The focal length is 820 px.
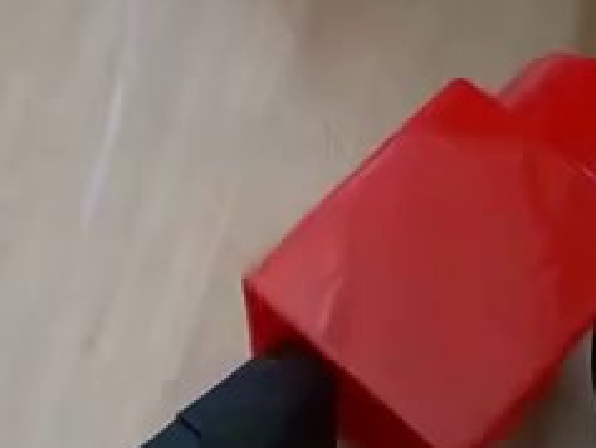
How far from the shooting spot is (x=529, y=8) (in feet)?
0.460

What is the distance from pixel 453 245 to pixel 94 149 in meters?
0.063

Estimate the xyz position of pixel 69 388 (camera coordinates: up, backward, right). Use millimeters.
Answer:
(-22, -113, -30)

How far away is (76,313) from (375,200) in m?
0.049

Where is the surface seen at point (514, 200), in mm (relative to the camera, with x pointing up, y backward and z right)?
(3, -91, 25)

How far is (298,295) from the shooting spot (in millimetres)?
88

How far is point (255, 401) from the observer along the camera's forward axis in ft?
0.257

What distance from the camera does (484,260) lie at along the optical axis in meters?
0.088

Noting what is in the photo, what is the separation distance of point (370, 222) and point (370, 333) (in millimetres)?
13

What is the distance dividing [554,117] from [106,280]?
6.6cm

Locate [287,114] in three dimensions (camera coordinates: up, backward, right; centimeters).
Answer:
(1.7, -13.1, -0.1)

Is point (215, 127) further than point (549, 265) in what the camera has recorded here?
Yes

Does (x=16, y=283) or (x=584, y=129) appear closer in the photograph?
(x=584, y=129)

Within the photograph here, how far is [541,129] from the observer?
98 mm

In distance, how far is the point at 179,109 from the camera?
130 millimetres

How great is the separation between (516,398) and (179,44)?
3.23 inches

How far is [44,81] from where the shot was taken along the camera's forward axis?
0.132 m

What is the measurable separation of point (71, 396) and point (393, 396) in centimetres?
5.0

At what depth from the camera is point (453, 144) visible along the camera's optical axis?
9.4 cm

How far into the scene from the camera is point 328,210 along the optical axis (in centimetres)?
9.2

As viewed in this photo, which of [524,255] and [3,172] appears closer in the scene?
[524,255]
